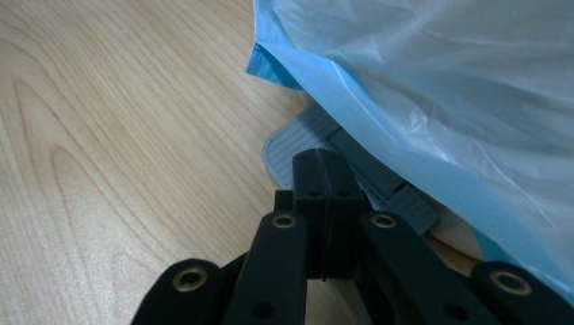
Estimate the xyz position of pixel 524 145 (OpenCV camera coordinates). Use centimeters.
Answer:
(4.9, -0.3, 6.0)

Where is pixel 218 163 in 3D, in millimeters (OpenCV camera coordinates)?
(-30, 0, 129)

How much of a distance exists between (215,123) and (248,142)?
0.062 feet

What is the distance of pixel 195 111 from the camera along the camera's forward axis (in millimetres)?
142

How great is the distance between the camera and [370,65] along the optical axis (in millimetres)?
80

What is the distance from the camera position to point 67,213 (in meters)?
0.11

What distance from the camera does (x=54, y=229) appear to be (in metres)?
0.11

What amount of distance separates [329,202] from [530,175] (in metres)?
0.04

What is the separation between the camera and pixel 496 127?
0.06 metres

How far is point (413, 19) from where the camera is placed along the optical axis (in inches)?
2.34

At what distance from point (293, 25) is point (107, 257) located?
106 millimetres

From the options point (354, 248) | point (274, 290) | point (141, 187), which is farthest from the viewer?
point (141, 187)

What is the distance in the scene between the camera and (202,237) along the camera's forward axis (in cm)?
11.3

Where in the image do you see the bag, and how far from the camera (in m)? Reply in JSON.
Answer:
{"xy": [439, 81], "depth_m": 0.067}

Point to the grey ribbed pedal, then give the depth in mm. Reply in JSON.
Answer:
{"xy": [291, 145], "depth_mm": 126}

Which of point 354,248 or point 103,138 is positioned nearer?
point 354,248

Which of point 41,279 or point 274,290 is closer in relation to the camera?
point 274,290

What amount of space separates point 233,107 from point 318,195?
82 mm

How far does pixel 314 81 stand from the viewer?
86 millimetres
